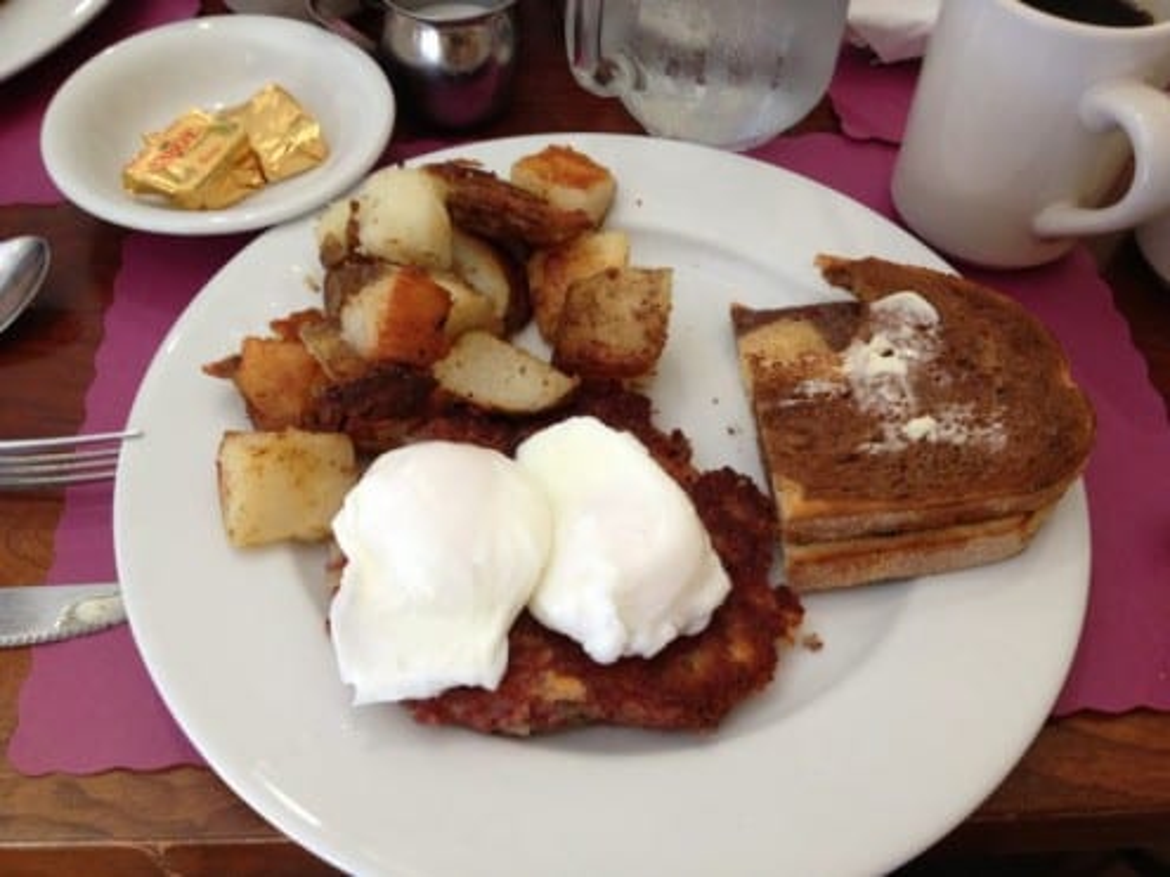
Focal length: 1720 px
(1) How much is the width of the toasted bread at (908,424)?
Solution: 0.097 meters.
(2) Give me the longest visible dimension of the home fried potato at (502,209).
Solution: 0.052 meters.
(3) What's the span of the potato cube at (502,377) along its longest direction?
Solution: 0.040 meters.
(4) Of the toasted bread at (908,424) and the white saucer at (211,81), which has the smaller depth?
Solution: The toasted bread.
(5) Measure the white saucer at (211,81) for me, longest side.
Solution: 0.120 meters.
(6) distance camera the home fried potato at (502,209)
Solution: 0.513 meters.
